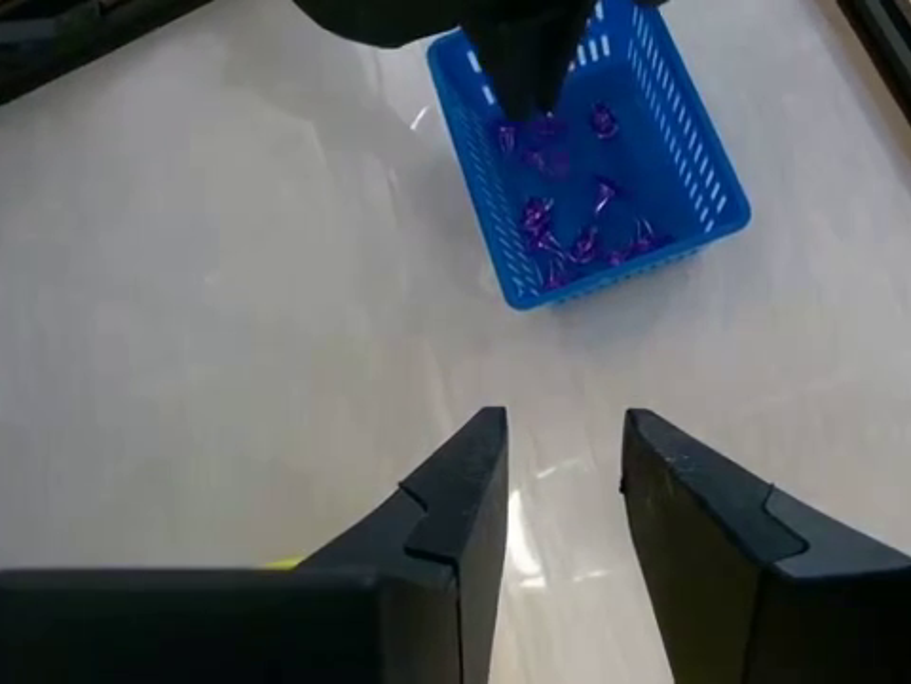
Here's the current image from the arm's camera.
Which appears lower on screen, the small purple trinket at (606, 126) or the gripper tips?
In the photo, the gripper tips appear lower than the small purple trinket at (606, 126).
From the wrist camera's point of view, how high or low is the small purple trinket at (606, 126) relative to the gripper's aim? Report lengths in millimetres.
Nudge it 45 mm up.
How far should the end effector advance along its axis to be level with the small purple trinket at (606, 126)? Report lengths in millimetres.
Estimated 270 mm.
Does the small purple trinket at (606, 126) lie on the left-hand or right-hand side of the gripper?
Right, no doubt.
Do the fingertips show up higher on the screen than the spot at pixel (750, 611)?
Yes.
